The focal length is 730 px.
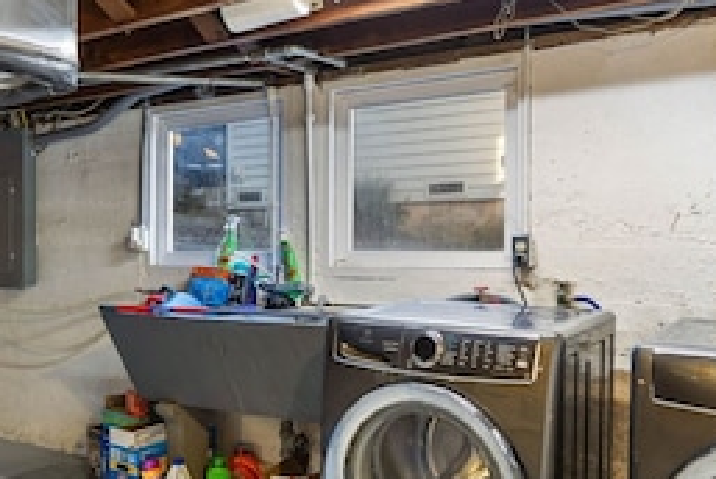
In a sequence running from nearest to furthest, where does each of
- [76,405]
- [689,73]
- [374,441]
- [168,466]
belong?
[374,441], [689,73], [168,466], [76,405]

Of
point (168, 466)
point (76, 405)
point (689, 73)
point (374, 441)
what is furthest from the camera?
point (76, 405)

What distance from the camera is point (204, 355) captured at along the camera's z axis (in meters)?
2.78

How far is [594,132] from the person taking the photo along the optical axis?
2760mm

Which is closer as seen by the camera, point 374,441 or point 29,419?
point 374,441

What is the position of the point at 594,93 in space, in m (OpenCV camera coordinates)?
(0.80, -0.51, 2.77)

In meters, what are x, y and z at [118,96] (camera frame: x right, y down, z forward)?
(-1.25, -0.73, 3.62)

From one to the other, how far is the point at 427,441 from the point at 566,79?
1413mm

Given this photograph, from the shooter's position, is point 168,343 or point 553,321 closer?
point 553,321

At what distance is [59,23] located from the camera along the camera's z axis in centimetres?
212

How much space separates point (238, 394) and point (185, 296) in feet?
1.57

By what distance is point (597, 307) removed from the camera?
268cm

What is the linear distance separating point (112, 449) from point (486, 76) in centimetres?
222

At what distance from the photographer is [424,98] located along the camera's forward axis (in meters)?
3.10

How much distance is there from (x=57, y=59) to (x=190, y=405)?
1511 mm

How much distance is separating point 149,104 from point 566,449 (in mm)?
2626

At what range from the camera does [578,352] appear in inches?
82.6

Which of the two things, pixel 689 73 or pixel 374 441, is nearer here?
pixel 374 441

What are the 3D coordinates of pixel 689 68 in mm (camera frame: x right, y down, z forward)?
(1054, -557, 2622)

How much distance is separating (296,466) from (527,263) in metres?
1.23

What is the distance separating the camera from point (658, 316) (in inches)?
105

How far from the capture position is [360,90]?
10.5 ft

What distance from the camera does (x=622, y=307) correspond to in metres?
2.71
